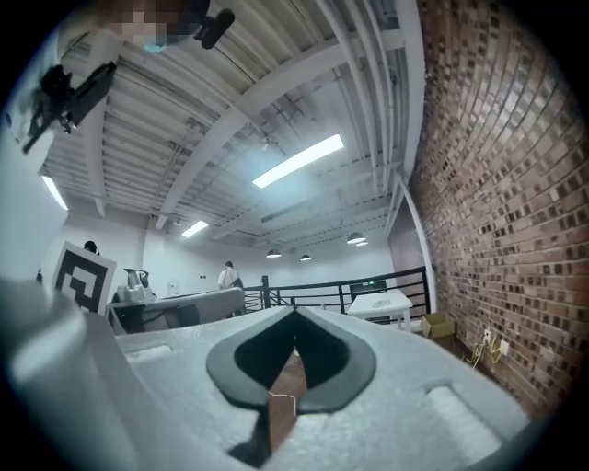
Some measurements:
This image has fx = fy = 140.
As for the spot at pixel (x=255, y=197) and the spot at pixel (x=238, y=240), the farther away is the spot at pixel (x=238, y=240).
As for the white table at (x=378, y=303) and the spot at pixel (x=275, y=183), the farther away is the spot at pixel (x=275, y=183).
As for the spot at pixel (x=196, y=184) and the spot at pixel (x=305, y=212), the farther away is the spot at pixel (x=305, y=212).
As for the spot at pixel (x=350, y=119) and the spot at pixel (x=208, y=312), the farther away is the spot at pixel (x=350, y=119).
